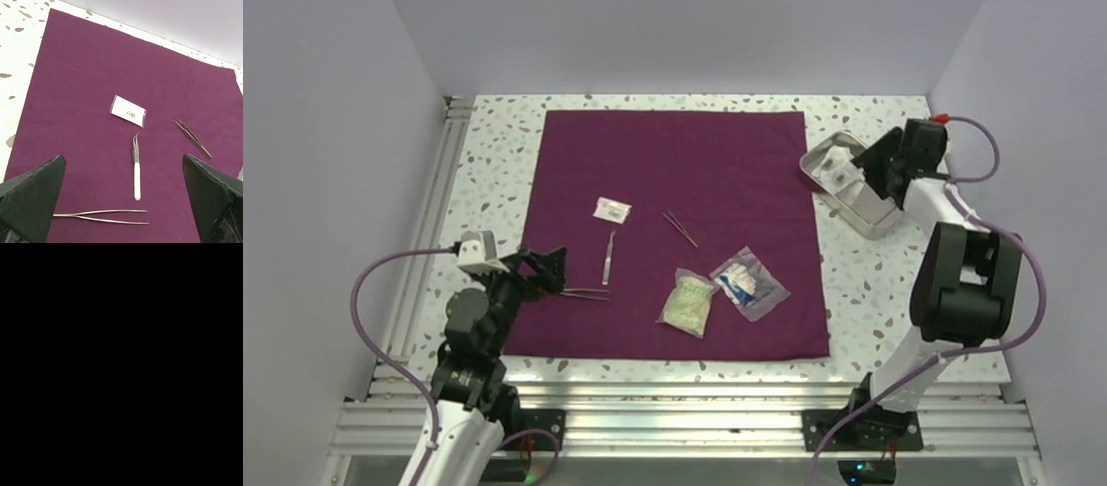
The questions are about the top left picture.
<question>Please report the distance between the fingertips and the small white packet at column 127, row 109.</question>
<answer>253 mm</answer>
